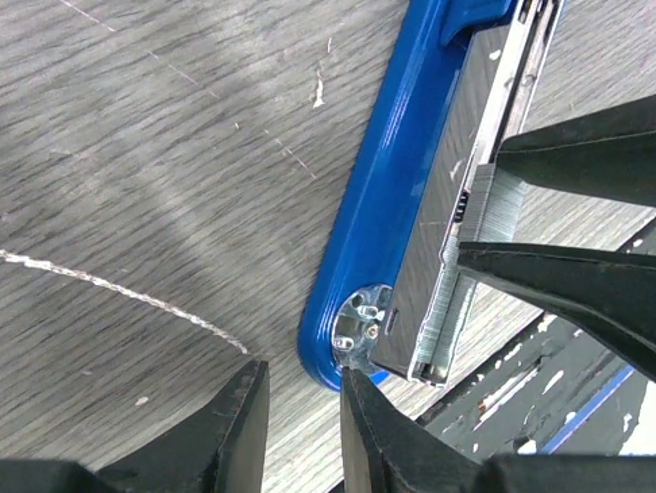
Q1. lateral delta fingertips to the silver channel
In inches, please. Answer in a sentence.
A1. It's 2.0 in right.

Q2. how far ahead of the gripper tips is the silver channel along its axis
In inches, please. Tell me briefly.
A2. Estimated 2.1 in.

